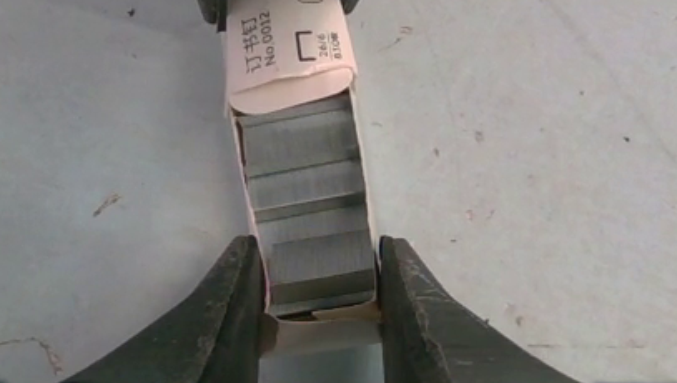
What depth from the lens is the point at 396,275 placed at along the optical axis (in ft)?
0.396

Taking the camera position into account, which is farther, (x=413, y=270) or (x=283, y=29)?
(x=283, y=29)

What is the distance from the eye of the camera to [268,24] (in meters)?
0.159

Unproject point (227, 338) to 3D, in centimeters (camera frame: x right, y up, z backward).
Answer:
(-1.4, -1.9, -9.3)

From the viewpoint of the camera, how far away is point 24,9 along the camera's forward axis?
0.191 m

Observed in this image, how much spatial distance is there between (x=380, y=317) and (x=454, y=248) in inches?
1.09

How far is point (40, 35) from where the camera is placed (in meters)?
0.188

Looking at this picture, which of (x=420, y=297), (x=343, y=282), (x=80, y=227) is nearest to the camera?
(x=420, y=297)

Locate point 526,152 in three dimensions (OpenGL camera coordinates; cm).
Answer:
(4.3, 0.9, -16.5)

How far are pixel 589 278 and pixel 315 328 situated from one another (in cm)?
6.0

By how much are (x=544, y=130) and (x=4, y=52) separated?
0.140m

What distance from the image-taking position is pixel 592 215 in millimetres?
159

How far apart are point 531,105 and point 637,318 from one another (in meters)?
0.053

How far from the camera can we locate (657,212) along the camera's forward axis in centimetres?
15.8

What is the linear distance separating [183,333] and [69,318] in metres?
0.079

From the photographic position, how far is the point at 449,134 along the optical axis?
0.168m

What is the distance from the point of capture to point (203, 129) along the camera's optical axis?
17.4cm

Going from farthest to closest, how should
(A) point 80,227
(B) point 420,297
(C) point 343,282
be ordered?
(A) point 80,227, (C) point 343,282, (B) point 420,297

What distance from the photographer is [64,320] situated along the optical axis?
0.161 meters

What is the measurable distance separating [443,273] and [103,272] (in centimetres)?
7.7

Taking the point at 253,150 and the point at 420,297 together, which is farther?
the point at 253,150

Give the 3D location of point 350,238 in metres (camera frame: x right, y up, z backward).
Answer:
(0.002, -0.010, -0.151)

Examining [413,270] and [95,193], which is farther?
[95,193]
